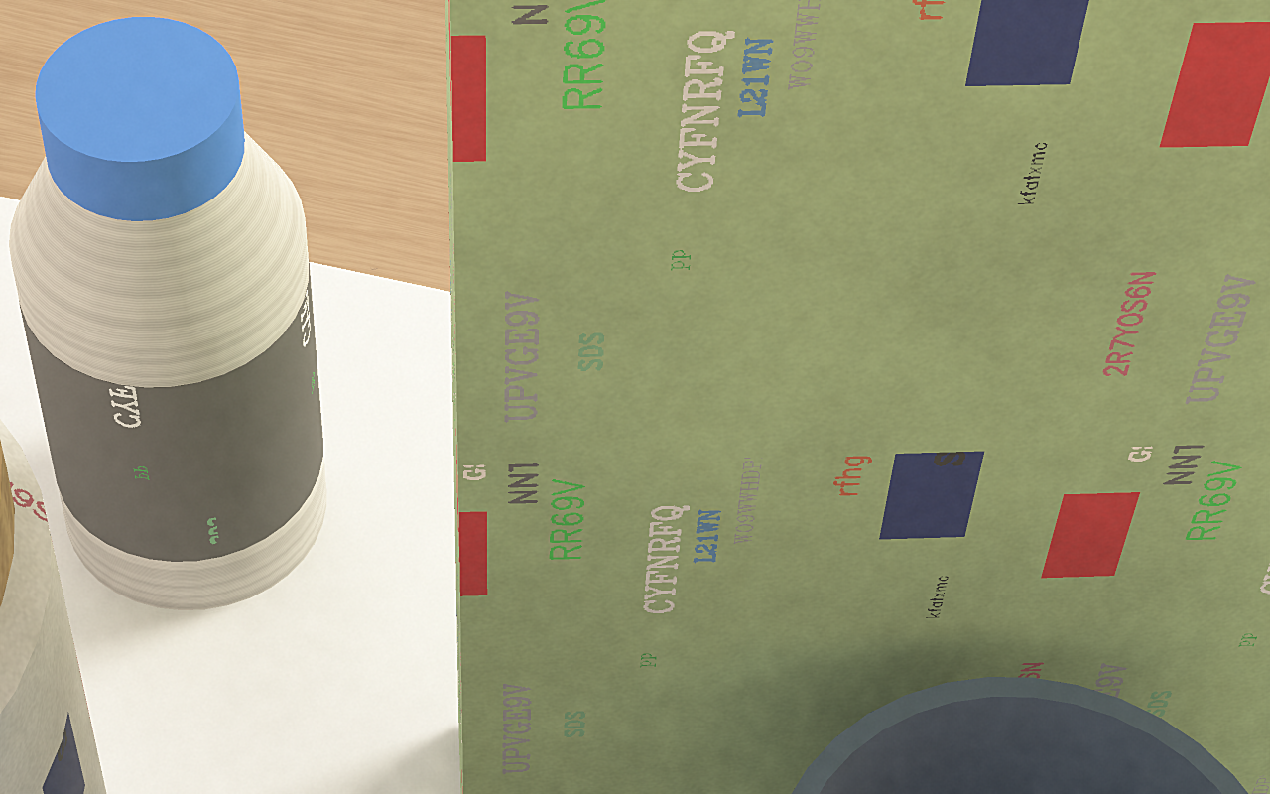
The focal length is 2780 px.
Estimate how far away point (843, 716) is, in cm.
38.2
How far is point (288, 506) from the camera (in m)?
0.474
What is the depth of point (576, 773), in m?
0.389
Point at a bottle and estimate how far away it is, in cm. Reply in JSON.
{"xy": [169, 321], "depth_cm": 42.4}
